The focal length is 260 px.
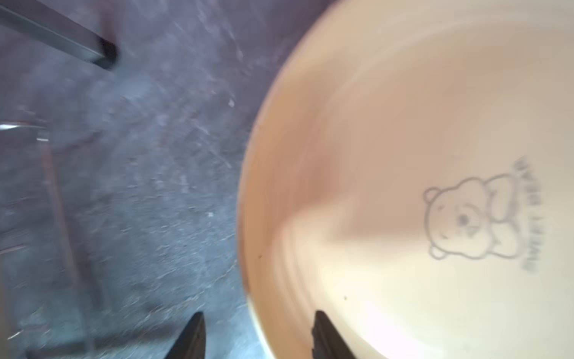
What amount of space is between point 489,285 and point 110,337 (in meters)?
0.22

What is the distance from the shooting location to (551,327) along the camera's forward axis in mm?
118

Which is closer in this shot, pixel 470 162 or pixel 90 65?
pixel 470 162

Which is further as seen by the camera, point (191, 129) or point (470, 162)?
point (191, 129)

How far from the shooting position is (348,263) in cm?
12.7

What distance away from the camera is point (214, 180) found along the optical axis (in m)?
0.15

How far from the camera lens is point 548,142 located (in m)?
0.12

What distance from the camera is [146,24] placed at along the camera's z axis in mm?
149

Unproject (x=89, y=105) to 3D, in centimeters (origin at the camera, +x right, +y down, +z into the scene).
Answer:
(-13.3, -4.6, 15.6)

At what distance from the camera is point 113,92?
153 mm

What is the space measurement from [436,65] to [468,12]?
19 millimetres

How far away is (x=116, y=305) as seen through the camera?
160 millimetres

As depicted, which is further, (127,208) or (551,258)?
(127,208)

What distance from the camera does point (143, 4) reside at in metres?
0.15

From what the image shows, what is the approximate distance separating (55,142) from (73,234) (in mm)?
62

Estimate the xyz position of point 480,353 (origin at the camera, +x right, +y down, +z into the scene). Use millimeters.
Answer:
(83, 71, 122)

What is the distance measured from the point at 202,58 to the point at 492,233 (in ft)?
0.54

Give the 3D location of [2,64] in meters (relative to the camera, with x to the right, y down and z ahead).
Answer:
(-0.208, -0.079, 0.162)

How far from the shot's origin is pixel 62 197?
162mm

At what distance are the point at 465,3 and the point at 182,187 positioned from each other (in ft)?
0.50

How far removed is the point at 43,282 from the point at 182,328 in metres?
0.12
